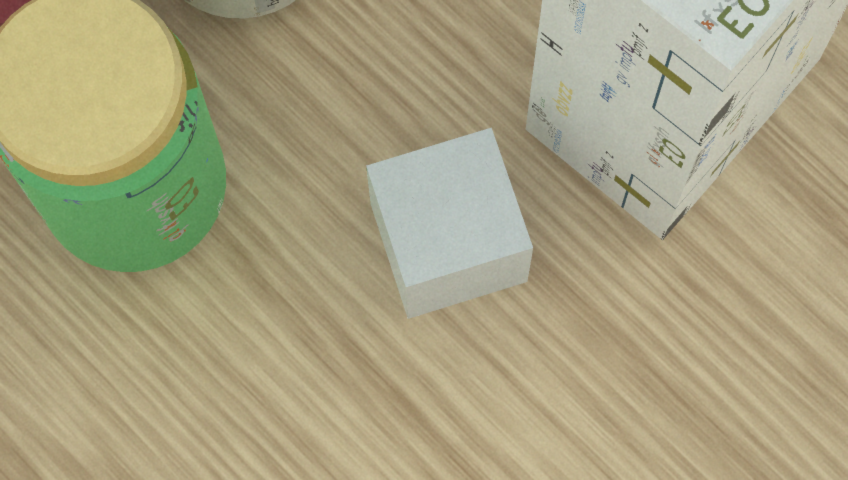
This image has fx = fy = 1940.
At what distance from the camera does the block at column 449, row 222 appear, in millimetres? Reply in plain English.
That's 657 mm.
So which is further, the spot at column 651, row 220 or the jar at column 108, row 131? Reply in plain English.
The spot at column 651, row 220 is further away.
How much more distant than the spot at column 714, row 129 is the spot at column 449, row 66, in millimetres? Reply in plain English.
Something like 122 mm.
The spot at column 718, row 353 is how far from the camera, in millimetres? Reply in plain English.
Around 690 mm.
